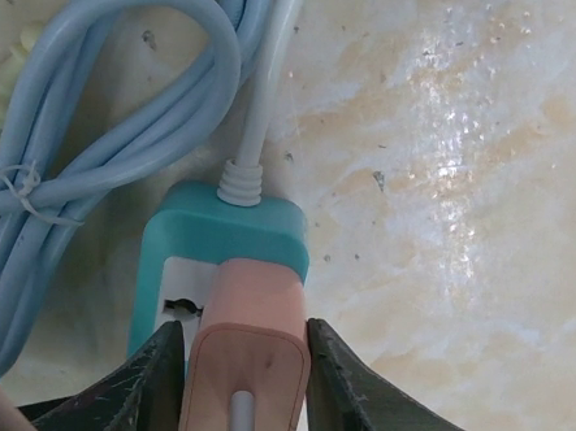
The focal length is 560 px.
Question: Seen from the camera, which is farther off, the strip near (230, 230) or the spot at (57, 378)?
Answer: spot at (57, 378)

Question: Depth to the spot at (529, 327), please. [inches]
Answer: 7.9

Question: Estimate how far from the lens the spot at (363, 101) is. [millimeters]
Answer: 180

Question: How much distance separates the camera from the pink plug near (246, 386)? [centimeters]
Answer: 12.9

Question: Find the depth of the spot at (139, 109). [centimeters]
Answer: 18.0

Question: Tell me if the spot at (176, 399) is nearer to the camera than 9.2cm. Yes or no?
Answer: No.

